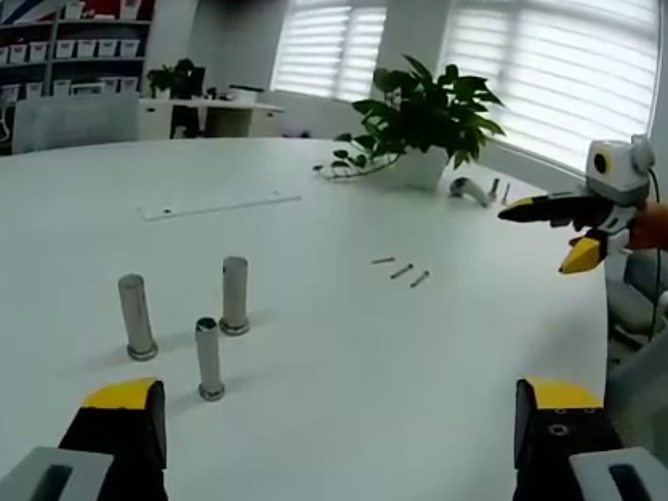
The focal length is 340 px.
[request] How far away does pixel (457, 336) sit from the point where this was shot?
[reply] 32 cm
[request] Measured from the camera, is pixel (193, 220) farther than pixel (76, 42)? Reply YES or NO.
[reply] NO
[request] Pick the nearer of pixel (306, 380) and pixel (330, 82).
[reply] pixel (306, 380)
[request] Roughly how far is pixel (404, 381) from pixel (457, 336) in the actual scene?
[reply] 10 cm
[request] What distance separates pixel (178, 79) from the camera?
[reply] 271 cm
